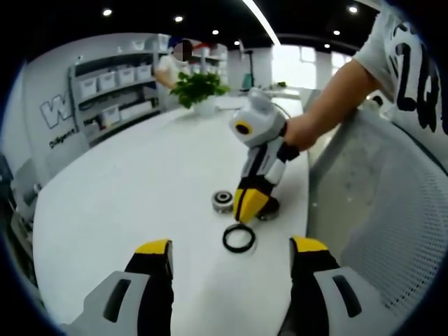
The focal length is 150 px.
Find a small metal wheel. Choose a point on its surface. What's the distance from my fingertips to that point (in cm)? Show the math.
Where the fingertips would meet: at (232, 242), depth ≈ 11.6 cm
Small metal wheel: at (221, 199), depth ≈ 24.6 cm
Forward = object depth - fingertip depth = 24.6 - 11.6 = 13.0 cm
Right of the fingertips ≈ -1.5 cm
Down from the fingertips ≈ -1.4 cm
Distance = √(forward² + right² + down²) = √(13.0² + (-1.5)² + (-1.4)²) = 13.2 cm
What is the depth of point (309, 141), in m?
0.234
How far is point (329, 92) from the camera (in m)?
0.206
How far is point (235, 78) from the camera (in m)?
3.927
